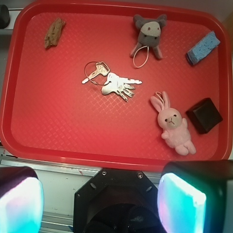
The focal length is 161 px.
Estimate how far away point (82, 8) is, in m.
0.30
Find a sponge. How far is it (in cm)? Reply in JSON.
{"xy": [203, 48], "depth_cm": 27.1}
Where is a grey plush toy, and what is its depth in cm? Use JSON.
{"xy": [147, 32], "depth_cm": 26.2}
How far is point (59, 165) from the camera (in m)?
0.29
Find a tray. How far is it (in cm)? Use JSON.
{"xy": [64, 126], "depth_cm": 28.9}
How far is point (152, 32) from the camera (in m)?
0.26
